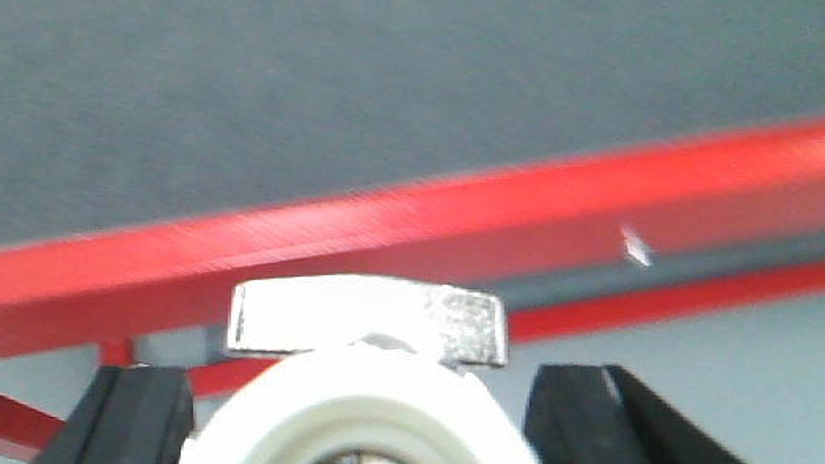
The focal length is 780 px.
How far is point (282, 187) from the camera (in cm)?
40.4
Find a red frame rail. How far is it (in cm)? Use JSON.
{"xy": [376, 238], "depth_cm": 39.0}
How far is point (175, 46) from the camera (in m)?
0.494
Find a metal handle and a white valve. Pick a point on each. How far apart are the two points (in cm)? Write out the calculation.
Metal handle: at (363, 318), depth ≈ 11.6 cm
White valve: at (357, 456), depth ≈ 9.2 cm
Gap across the image ≈ 1.3 cm
Depth gap = 11.6 - 9.2 = 2.4 cm
Distance = sqrt(gap across the image^2 + depth gap^2) = sqrt(1.3^2 + 2.4^2) = 2.7 cm
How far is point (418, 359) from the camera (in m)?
0.096
